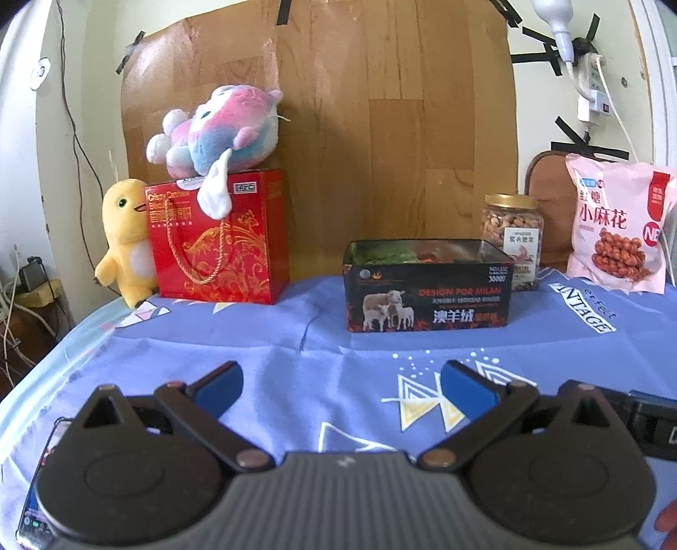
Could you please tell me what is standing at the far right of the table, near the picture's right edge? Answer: It is a pink snack bag with Chinese writing and brown snack pieces pictured on it.
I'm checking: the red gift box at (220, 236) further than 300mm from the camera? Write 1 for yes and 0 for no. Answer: 1
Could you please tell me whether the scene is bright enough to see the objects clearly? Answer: Yes, the scene is brightly lit and the objects are easy to see.
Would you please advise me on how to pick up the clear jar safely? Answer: Grip it firmly but gently around its sides and keep it upright, rather than lifting it by the lid.
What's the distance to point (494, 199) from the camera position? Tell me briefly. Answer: Around 433mm.
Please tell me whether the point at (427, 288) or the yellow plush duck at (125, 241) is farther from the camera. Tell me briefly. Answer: Looks like the yellow plush duck.
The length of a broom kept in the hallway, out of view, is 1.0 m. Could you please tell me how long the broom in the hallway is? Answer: 1.0 m
